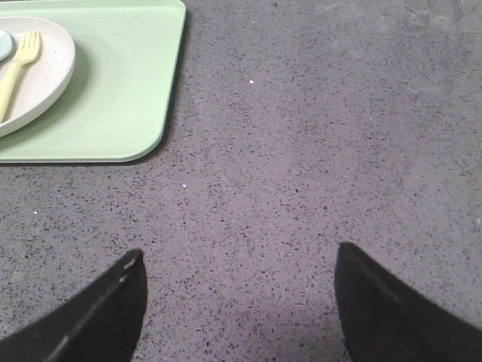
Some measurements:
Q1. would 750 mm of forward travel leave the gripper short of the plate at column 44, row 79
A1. No.

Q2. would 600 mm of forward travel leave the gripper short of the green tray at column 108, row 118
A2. No.

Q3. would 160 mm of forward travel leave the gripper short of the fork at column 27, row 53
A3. Yes.

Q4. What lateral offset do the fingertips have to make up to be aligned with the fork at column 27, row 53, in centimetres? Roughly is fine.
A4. 24 to the left

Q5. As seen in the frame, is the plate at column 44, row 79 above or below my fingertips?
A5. Above.

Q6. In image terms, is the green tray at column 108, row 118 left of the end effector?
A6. Yes.

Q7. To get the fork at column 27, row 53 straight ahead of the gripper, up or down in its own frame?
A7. up

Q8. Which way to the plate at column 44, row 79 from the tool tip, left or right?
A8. left

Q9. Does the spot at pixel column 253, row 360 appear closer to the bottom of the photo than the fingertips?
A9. Yes.

